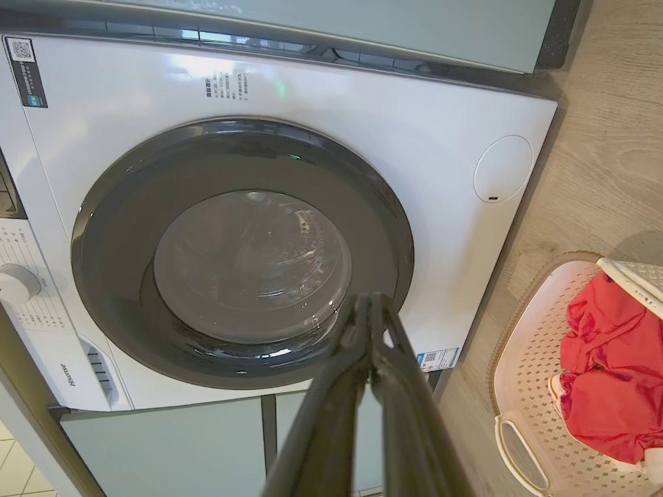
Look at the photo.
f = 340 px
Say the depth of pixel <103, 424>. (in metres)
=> 0.678 m.
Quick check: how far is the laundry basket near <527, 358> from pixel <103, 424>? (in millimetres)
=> 775 mm.
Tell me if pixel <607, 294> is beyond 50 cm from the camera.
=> No.
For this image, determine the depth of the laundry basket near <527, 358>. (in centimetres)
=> 48.0 cm.
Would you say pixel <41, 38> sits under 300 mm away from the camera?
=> No.
